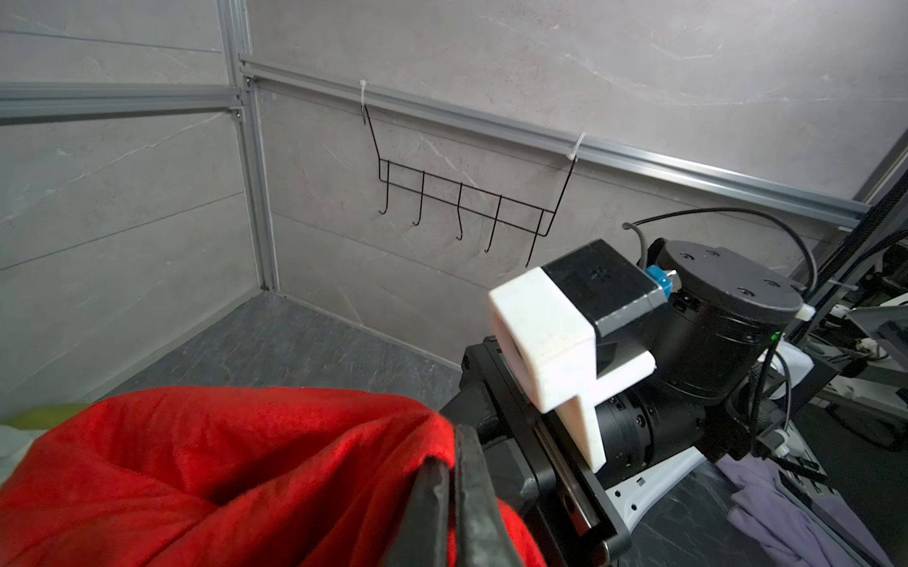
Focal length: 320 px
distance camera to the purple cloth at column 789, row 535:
48.4 cm.
